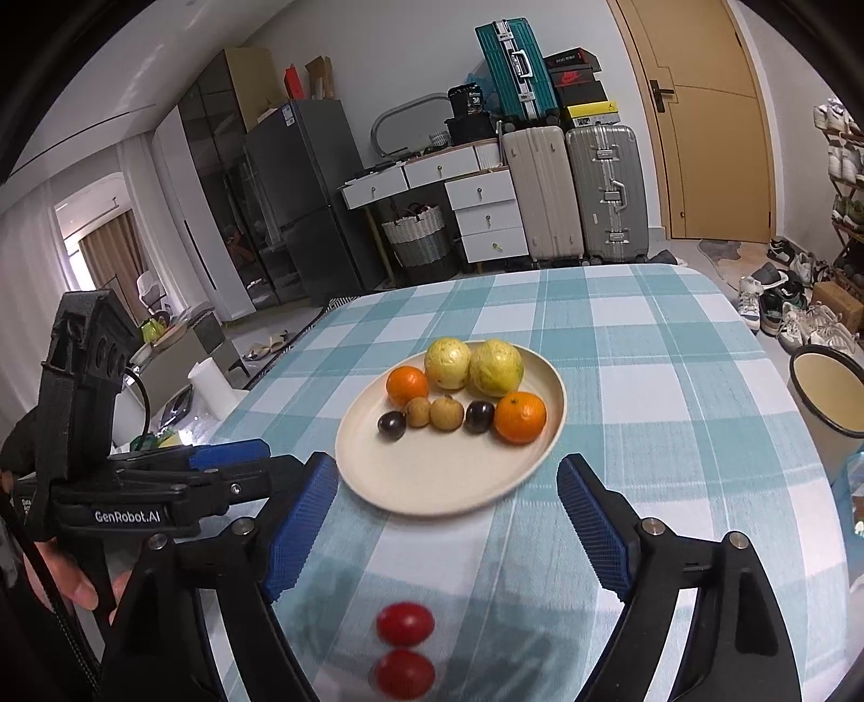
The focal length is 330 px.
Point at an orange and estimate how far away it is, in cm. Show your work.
Position in the image: (520, 413)
Opposite edges: (514, 443), (525, 392)
Span in pixels = √((525 - 514)² + (443 - 392)²) = 52 px
Physical span ≈ 3.8 cm
Depth = focal length × physical span / span in pixels = 330 × 3.8 / 52 = 24.1 cm
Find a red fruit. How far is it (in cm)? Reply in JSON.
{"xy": [403, 622], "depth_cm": 13.8}
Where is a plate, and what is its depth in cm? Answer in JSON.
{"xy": [427, 473], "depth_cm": 25.0}
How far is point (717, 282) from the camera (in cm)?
112.0
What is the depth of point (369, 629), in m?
0.16
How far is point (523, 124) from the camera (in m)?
1.24
